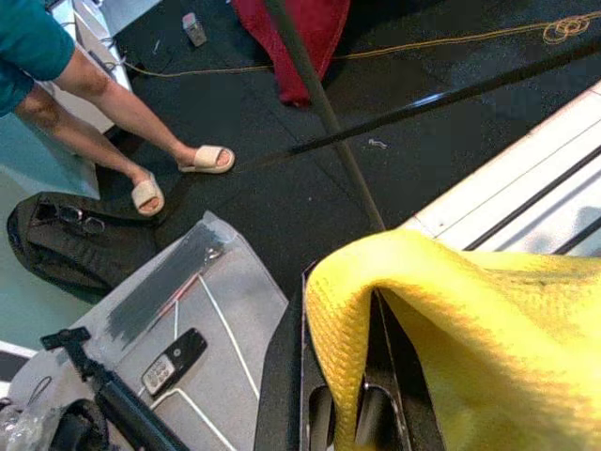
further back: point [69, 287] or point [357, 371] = point [69, 287]
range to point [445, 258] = 7cm
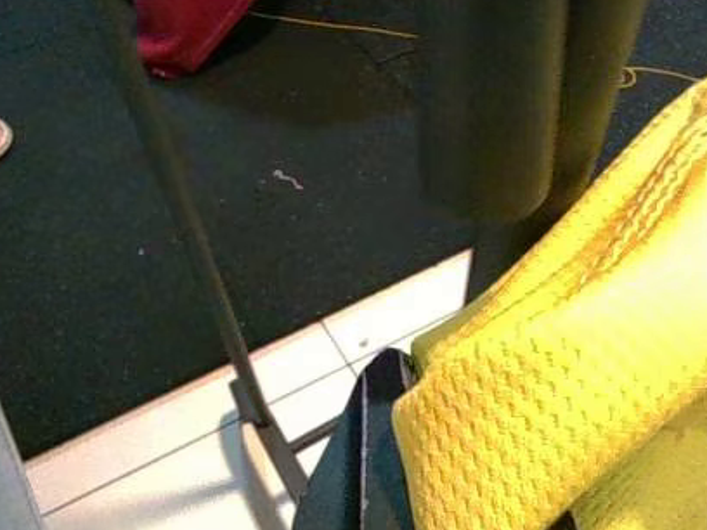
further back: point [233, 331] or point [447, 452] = point [233, 331]
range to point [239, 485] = 85cm
